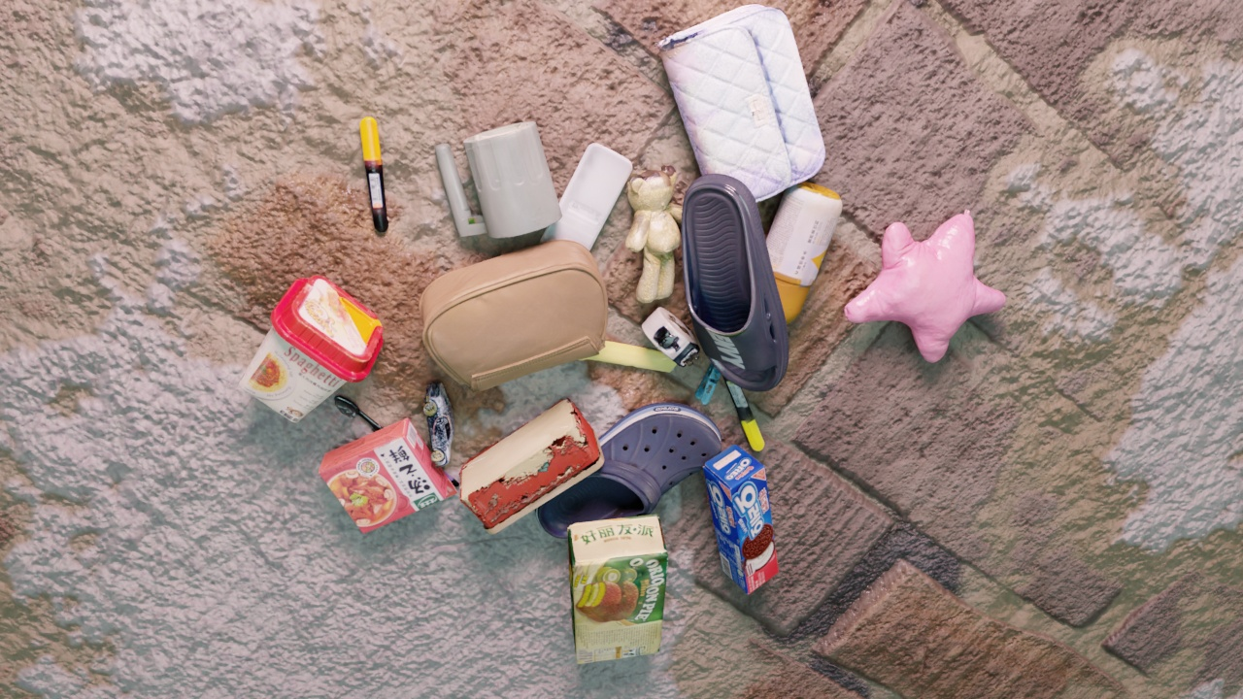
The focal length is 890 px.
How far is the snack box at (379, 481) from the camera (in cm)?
106.6
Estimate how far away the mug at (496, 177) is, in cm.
94.6
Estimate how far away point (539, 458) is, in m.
1.022
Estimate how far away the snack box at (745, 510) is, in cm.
112.1
